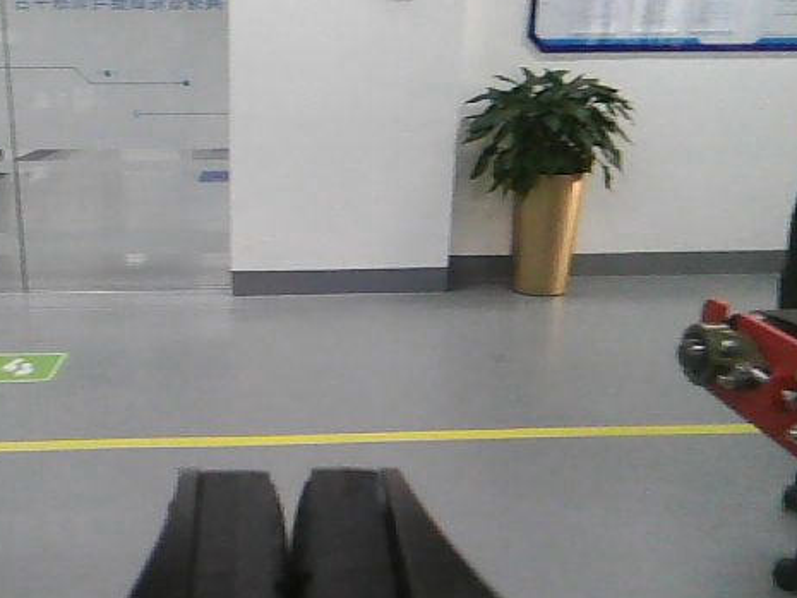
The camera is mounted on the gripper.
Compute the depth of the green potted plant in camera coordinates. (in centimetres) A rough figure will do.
344 cm
